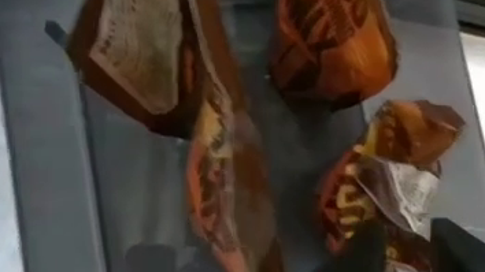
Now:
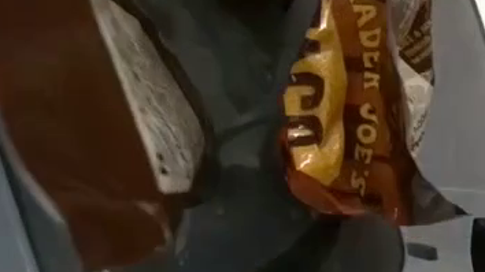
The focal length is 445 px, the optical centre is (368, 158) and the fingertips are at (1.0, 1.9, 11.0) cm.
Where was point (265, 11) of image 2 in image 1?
[314, 107]
